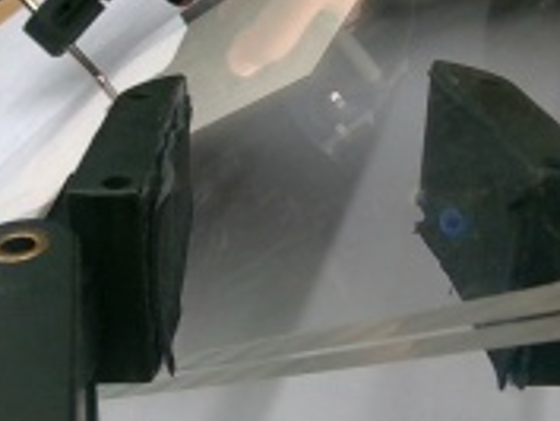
Q: Between the point at 387,378 and the point at 109,261, what's closest to the camera?
A: The point at 109,261
Q: how far away is the point at 55,159 from the point at 17,87
A: Approximately 0.123 m
Q: Tell me how far it is between the point at 387,378 and the point at 454,378.
A: Approximately 0.019 m
Q: What's the z-distance of the point at 454,378 from the camera?
A: Approximately 0.196 m
Q: By what amount is the point at 17,87 deeper than the point at 55,159?
A: Approximately 0.095 m
